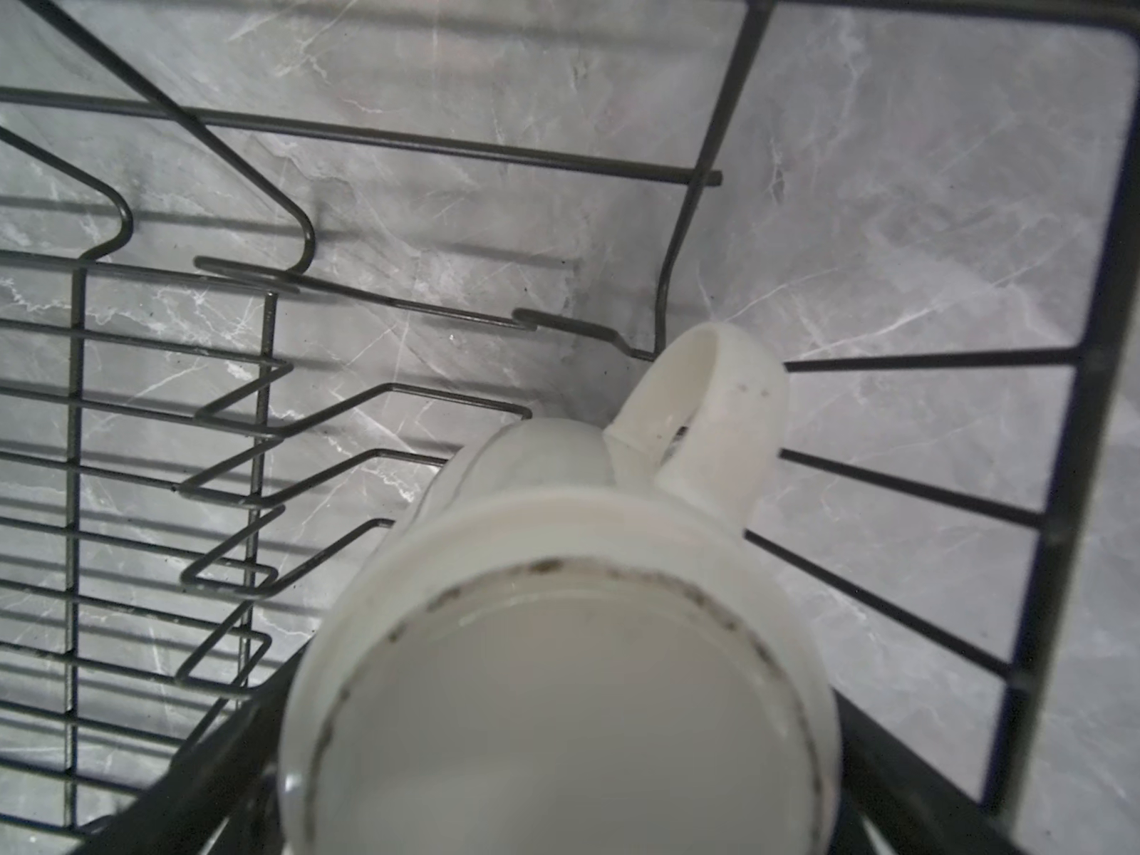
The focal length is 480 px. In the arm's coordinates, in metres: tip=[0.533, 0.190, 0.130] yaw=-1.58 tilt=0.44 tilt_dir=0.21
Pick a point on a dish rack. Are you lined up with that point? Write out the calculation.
Dish rack: at (213, 799)
Spot straight below the gripper: (561, 530)
Offset right in the image: about -0.041 m
Offset up in the image: about 0.003 m
Image right, in the arm's axes = (cos(yaw), sin(yaw)) = (cos(-1.58), sin(-1.58)) = (-0.009, -1.000)
Image up, in the arm's axes = (-sin(yaw), cos(yaw)) = (1.000, -0.009)
Move = offset right * image right + offset up * image up = -0.041 * (-0.009, -1.000) + 0.003 * (1.000, -0.009) = (0.003, 0.041) m
Target = tip + move = (0.533, 0.190) + (0.003, 0.041) = (0.536, 0.231) m
Distance to move = sqrt(0.003^2 + 0.041^2) = 0.041 m
Lined up (within 0.02 m)? 0.041 >= 0.02, so no
